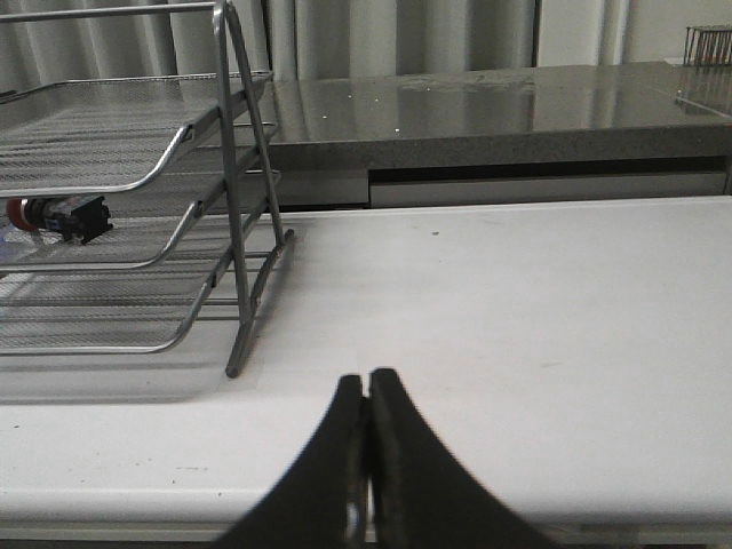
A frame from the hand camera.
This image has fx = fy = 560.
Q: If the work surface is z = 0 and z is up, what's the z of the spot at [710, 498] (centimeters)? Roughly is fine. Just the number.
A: 0
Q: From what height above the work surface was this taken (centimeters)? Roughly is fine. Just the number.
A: 27
